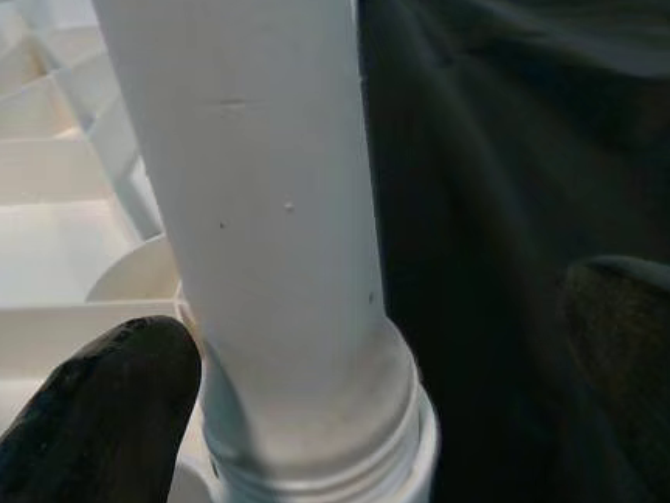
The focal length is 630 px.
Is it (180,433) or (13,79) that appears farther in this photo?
(13,79)

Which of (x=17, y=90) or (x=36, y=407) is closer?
(x=36, y=407)

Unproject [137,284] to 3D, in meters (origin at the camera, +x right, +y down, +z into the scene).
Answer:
(-0.065, 0.011, 0.205)

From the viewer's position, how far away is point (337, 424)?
11.9cm

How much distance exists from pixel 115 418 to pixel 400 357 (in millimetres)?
68

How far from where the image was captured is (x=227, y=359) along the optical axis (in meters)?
0.111

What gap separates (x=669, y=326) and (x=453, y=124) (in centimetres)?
27.0

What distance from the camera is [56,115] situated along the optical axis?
1.100 feet

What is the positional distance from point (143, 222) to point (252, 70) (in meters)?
0.191

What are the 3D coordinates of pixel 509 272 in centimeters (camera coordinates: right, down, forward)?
(6.6, 0.8, 23.8)

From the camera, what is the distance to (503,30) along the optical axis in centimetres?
45.5

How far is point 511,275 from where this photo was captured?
23.6 centimetres

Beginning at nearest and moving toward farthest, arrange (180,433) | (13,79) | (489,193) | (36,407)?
(36,407) → (180,433) → (489,193) → (13,79)

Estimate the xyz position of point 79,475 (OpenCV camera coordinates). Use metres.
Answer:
(-0.027, 0.023, 0.066)

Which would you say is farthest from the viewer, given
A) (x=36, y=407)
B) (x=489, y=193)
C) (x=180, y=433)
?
(x=489, y=193)

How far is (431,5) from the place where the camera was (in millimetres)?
519

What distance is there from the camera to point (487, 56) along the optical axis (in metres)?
0.421

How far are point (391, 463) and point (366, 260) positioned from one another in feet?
0.164

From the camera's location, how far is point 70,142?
0.283 m

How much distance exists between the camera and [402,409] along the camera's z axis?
0.129 meters

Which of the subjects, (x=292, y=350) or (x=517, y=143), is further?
(x=517, y=143)

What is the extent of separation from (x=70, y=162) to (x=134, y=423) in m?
0.236

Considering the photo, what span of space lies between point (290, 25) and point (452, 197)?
0.209 m
